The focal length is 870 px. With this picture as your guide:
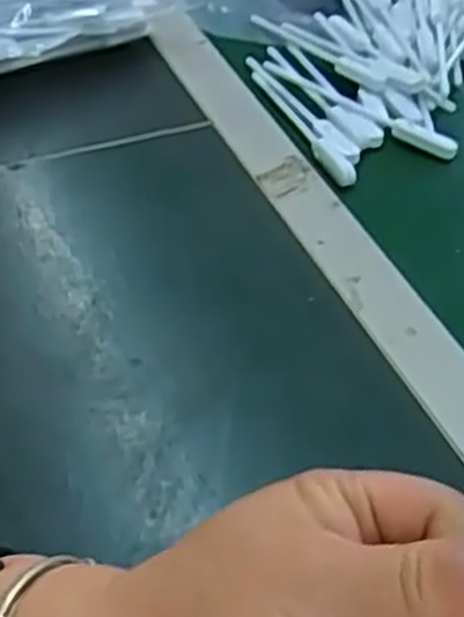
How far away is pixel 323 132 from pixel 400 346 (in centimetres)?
19.7

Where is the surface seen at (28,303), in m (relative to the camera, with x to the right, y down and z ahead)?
(-0.110, -0.002, 0.470)

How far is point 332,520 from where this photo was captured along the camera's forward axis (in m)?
0.224

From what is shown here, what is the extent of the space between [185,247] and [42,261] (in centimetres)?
8.1

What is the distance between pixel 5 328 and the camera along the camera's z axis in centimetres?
45.9

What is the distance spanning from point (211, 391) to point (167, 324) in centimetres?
4.9

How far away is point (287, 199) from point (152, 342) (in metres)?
0.150

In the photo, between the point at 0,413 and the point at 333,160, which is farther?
the point at 333,160

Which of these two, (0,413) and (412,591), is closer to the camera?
(412,591)

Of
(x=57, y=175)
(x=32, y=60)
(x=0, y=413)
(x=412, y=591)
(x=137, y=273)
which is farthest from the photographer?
(x=32, y=60)

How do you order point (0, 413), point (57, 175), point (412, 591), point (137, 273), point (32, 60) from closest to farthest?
point (412, 591) < point (0, 413) < point (137, 273) < point (57, 175) < point (32, 60)

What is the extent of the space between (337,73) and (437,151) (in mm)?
101

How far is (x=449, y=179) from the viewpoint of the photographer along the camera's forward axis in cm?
57.6

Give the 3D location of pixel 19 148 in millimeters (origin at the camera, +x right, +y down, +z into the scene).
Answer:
(-137, -102, 572)

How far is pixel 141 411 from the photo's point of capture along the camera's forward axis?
1.357 ft

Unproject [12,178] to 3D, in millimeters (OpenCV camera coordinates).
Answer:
(-137, -79, 549)

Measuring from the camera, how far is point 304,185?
551 millimetres

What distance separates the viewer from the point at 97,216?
523 mm

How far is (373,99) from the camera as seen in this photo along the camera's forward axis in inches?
24.33

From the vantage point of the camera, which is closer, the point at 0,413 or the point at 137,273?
the point at 0,413

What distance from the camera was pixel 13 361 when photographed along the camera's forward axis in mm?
441

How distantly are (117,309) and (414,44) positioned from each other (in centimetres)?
34.4

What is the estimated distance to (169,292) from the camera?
18.40 inches
